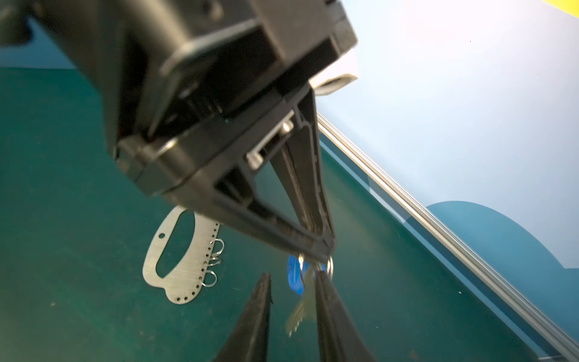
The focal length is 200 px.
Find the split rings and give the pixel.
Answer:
(214,260)

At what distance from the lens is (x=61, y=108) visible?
1.199ft

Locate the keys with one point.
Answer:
(300, 308)

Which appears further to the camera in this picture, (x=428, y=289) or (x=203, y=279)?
(x=428, y=289)

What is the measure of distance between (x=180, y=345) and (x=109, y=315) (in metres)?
0.084

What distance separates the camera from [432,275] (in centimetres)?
49.4

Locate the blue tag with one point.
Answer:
[294, 275]

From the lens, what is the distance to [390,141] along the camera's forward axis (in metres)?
0.561

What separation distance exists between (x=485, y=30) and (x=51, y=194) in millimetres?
767

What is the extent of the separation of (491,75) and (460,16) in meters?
0.129

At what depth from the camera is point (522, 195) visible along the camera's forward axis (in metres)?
0.433

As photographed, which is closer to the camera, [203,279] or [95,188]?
[203,279]

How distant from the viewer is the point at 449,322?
42.1 cm

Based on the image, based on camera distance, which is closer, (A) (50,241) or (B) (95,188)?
(A) (50,241)

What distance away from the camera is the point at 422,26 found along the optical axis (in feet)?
1.474

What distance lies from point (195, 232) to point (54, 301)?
0.149m

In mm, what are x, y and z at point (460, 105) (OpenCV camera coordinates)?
(375, -122, 449)

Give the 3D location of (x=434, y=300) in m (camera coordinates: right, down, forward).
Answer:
(0.313, 0.277, 0.445)

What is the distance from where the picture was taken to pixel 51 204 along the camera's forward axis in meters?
0.269

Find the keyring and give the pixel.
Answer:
(195, 251)

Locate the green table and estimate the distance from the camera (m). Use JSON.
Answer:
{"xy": [94, 187], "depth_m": 0.304}

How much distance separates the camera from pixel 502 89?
40.4cm
